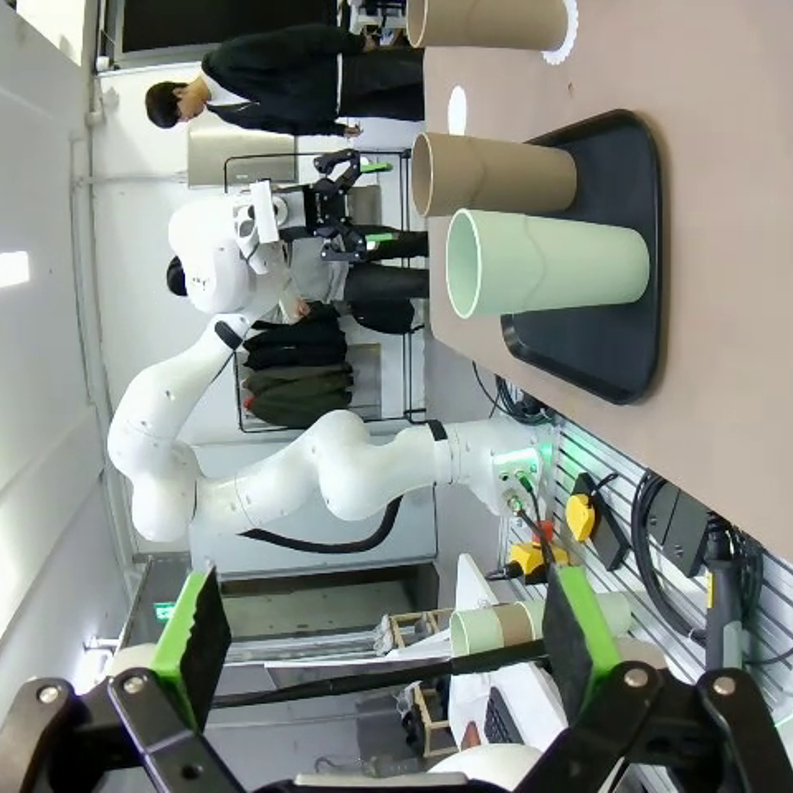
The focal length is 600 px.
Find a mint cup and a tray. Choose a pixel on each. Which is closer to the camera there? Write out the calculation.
Mint cup: at (511, 263), depth ≈ 42.6 cm
Tray: at (603, 347), depth ≈ 54.9 cm
Depths: 42.6 < 54.9
Closer: mint cup
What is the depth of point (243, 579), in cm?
500.8
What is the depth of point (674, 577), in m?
0.661
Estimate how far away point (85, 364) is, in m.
4.325
